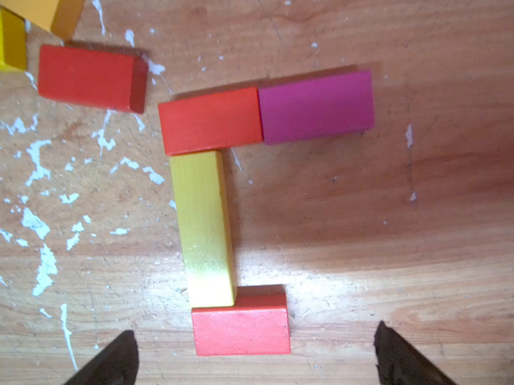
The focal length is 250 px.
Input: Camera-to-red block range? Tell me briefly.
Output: The depth is 6.0 inches.
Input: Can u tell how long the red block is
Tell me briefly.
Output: I'd put the red block at 2.3 inches.
